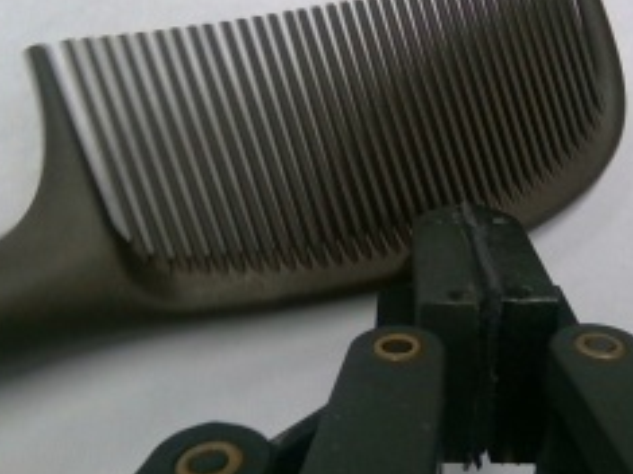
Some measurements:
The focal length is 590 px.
If you stretched a string from the point at (122, 44) straight to the dark comb @ (276, 168), how long would it be?
Approx. 3.3 cm
Measure how far the point at (109, 311) and the point at (160, 308) are from each other.
Approx. 0.8 cm
What depth does the camera see the point at (122, 44) at?
Approx. 10.5 cm
Depth reading at the dark comb @ (276, 168)?
Approx. 10.1 cm
What depth does the camera see the point at (160, 308) at?
Approx. 10.2 cm
Next, the distance between the point at (321, 60) and the point at (321, 381).
Approx. 5.7 cm
Estimate the camera's range to the point at (437, 227).
Approx. 9.3 cm
